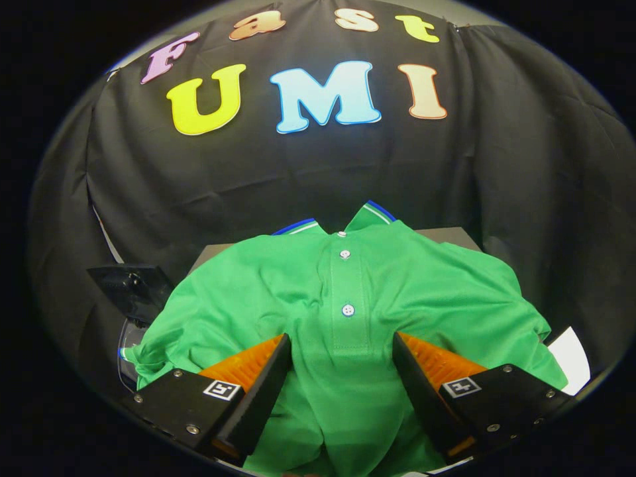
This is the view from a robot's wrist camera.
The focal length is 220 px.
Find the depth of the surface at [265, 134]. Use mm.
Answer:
653
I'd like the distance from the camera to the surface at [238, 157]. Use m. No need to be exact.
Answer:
0.68
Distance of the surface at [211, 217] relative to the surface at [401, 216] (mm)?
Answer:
750
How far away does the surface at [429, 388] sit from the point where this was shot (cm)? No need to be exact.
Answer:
7
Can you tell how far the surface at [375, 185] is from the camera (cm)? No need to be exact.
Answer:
74
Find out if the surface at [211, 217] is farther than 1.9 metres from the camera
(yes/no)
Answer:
No
